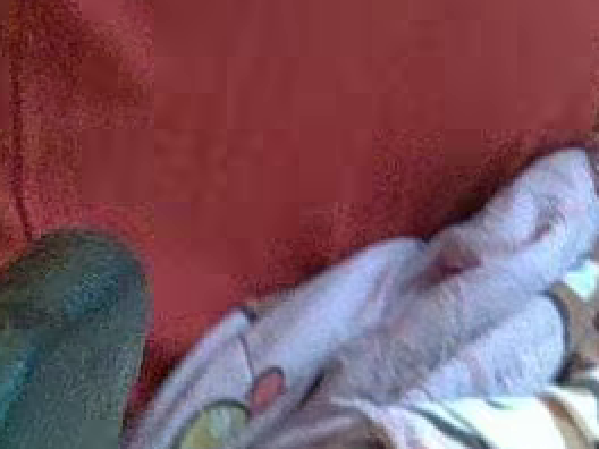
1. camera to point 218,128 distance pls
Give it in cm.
41.1
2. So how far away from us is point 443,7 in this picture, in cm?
49.0
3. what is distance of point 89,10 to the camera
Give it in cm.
30.5
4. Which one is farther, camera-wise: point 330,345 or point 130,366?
point 330,345
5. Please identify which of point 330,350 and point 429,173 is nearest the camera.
point 330,350
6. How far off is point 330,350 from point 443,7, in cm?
21.1
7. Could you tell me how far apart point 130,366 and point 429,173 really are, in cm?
55.6
